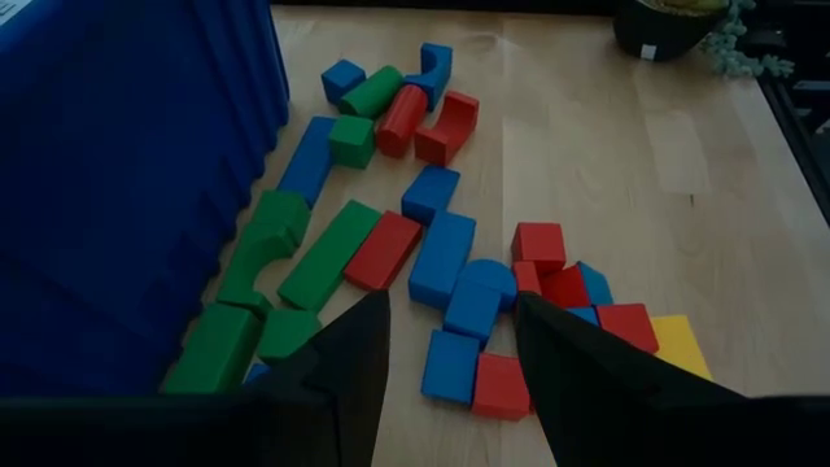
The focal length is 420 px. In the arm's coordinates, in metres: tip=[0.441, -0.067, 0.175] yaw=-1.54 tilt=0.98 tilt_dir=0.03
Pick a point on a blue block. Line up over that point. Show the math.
Blue block: at (448, 382)
Going straight down, the gripper lands at: (439, 440)
Error right in the picture ~ 0.006 m
Error up in the picture ~ 0.027 m
Picture right, in the arm's axes = (cos(yaw), sin(yaw)) = (cos(-1.54), sin(-1.54)) = (0.031, -1.000)
Picture up, in the arm's axes = (-sin(yaw), cos(yaw)) = (1.000, 0.031)
Move = error right * picture right + error up * picture up = 0.006 * (0.031, -1.000) + 0.027 * (1.000, 0.031) = (0.027, -0.005) m
Target = tip + move = (0.441, -0.067) + (0.027, -0.005) = (0.468, -0.072) m
Length of the move = sqrt(0.027**2 + (-0.005)**2) = 0.027 m
Lined up before moving (within 0.02 m)? 0.027 >= 0.02, so no
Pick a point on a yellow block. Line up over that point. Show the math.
Yellow block: at (678, 350)
Going straight down, the gripper lands at: (439, 440)
Error right in the picture ~ 0.148 m
Error up in the picture ~ 0.045 m
Picture right, in the arm's axes = (cos(yaw), sin(yaw)) = (cos(-1.54), sin(-1.54)) = (0.031, -1.000)
Picture up, in the arm's axes = (-sin(yaw), cos(yaw)) = (1.000, 0.031)
Move = error right * picture right + error up * picture up = 0.148 * (0.031, -1.000) + 0.045 * (1.000, 0.031) = (0.050, -0.147) m
Target = tip + move = (0.441, -0.067) + (0.050, -0.147) = (0.491, -0.214) m
Length of the move = sqrt(0.050**2 + (-0.147)**2) = 0.155 m
Lined up before moving (within 0.02 m)? 0.155 >= 0.02, so no
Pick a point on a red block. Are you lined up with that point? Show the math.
Red block: at (379, 260)
Going straight down, the gripper lands at: (439, 440)
Error right in the picture ~ -0.039 m
Error up in the picture ~ 0.112 m
Picture right, in the arm's axes = (cos(yaw), sin(yaw)) = (cos(-1.54), sin(-1.54)) = (0.031, -1.000)
Picture up, in the arm's axes = (-sin(yaw), cos(yaw)) = (1.000, 0.031)
Move = error right * picture right + error up * picture up = -0.039 * (0.031, -1.000) + 0.112 * (1.000, 0.031) = (0.111, 0.042) m
Target = tip + move = (0.441, -0.067) + (0.111, 0.042) = (0.552, -0.025) m
Length of the move = sqrt(0.111**2 + 0.042**2) = 0.119 m
Lined up (within 0.02 m)? 0.119 >= 0.02, so no
